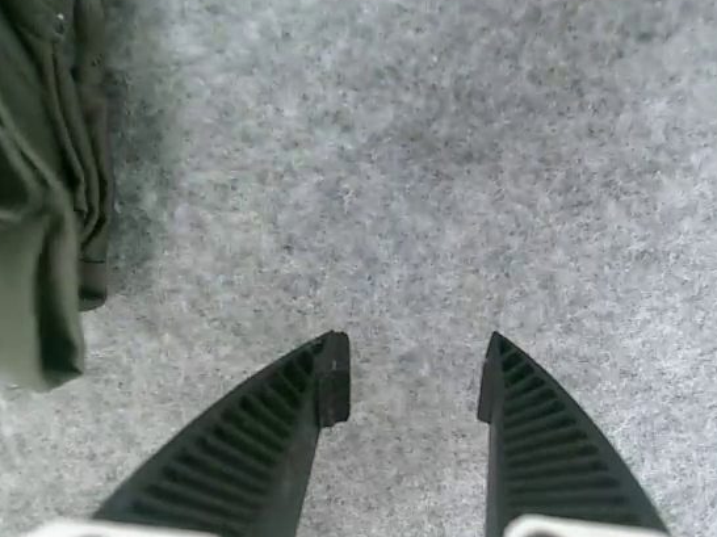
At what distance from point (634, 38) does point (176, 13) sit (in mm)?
118

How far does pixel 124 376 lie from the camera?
0.183m

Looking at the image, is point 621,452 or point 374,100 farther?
point 621,452

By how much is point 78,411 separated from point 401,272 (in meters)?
0.108

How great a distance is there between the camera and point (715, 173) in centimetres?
16.1

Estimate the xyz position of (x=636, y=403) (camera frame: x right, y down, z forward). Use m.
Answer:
(0.087, 0.042, 0.183)

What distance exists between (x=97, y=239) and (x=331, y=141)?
0.069 m

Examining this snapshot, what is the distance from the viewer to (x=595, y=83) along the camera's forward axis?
0.155m

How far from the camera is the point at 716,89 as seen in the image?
15.4cm

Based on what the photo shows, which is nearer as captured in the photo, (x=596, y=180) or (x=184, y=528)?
(x=184, y=528)

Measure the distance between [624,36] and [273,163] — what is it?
0.099 metres

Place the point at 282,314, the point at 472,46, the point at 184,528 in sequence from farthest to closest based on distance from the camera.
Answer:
the point at 282,314 > the point at 472,46 > the point at 184,528

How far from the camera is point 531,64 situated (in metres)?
0.154

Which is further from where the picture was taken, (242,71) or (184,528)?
(242,71)

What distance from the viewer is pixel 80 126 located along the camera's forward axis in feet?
0.455

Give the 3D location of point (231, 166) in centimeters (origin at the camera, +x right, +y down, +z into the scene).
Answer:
(-3.4, -2.8, 16.3)

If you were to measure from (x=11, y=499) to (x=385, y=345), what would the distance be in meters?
0.131

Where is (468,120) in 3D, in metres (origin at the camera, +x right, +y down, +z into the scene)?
(0.030, -0.040, 0.158)

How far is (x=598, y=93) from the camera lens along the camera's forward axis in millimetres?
155

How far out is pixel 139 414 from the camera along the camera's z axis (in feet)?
0.613

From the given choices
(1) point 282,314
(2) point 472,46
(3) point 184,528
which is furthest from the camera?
(1) point 282,314

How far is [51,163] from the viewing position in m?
0.134

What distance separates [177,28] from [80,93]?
2.9 centimetres
